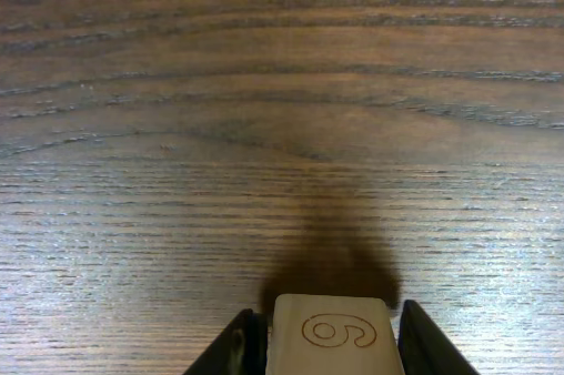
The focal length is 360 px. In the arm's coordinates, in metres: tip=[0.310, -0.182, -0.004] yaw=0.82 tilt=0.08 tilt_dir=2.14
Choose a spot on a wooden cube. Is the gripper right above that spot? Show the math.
Wooden cube: pixel (332, 340)
Spot straight below the gripper: (315, 313)
Offset right in the picture ≈ 0.003 m
Offset up in the picture ≈ 0.007 m (measured parallel to the ground, though from here the point appears below the landing spot)
Picture right, in the arm's axes = (cos(yaw), sin(yaw)) = (cos(0.82), sin(0.82)) = (0.682, 0.731)
Picture up, in the arm's axes = (-sin(yaw), cos(yaw)) = (-0.731, 0.682)
Move = offset right · picture right + offset up · picture up = 0.003 · (0.682, 0.731) + 0.007 · (-0.731, 0.682) = (-0.003, 0.007) m
Target = tip + move = (0.310, -0.182) + (-0.003, 0.007) = (0.307, -0.175) m
Length of the move = √((-0.003)² + 0.007²) = 0.008 m
Lined up (within 0.02 m)? 0.008 < 0.02, so yes
